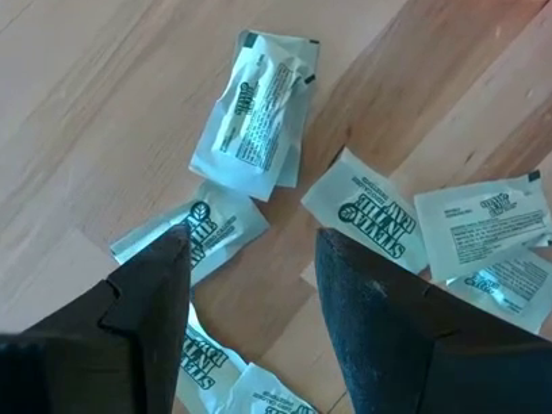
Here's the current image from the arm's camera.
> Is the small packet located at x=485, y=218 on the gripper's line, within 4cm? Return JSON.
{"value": false}
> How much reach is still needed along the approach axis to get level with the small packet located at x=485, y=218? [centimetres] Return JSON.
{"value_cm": 6.3}
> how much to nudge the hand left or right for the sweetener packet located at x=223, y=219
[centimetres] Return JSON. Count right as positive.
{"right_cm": -0.9}
